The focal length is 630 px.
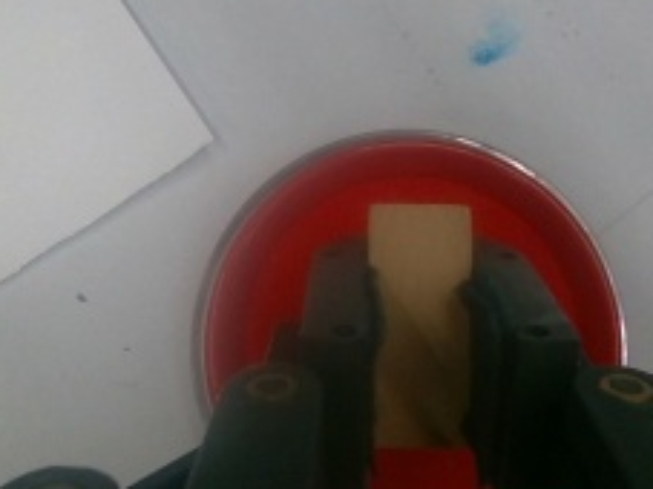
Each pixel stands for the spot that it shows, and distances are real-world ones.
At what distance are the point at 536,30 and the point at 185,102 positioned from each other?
78mm

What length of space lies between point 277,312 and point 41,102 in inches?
2.53

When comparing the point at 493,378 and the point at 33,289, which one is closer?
the point at 493,378

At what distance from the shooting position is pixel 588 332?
115 mm

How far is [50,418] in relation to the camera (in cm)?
12.0

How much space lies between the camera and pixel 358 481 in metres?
0.076

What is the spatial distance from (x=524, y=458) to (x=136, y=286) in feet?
0.267

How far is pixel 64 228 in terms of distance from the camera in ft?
0.412

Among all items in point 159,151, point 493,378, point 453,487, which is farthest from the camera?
point 159,151

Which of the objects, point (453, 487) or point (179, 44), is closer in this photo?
point (453, 487)

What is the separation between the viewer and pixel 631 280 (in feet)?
0.425

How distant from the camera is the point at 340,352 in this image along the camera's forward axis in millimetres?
74

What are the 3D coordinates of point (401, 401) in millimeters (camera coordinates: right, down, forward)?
(11, 23, 91)

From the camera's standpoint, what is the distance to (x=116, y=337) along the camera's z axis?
123 millimetres

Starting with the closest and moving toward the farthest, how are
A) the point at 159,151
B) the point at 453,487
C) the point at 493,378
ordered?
the point at 493,378 → the point at 453,487 → the point at 159,151

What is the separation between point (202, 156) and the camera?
0.424ft

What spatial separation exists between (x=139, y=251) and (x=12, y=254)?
24 mm

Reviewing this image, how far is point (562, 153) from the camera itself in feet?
0.437

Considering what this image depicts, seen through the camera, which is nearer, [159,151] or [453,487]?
[453,487]

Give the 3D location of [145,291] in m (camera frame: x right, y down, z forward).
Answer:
(-0.035, 0.009, 0.124)

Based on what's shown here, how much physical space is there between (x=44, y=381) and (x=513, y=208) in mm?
95

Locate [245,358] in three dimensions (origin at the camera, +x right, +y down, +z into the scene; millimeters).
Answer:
(-14, 20, 112)

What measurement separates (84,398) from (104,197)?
0.039m
